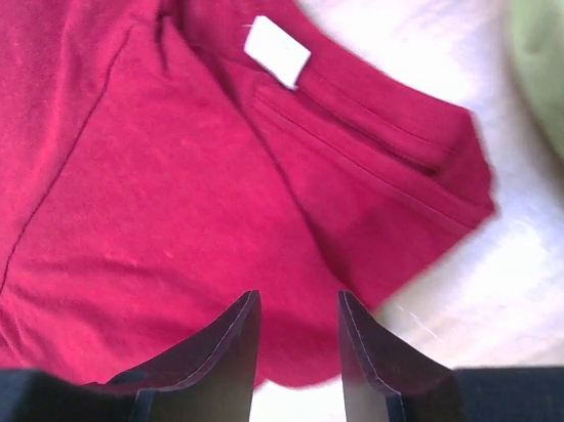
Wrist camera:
(1) If the red cloth located at (161,183) stays put, which way does the white neck label go to reach it, right or left?
Solution: left
(2) On the screen, to get to the white neck label, which vertical direction does the red cloth located at (161,183) need to take?
Solution: up
(3) Does the gripper overshoot the red cloth located at (161,183) with its fingertips when it advances 0.029 meters in its pointing direction?
Solution: no
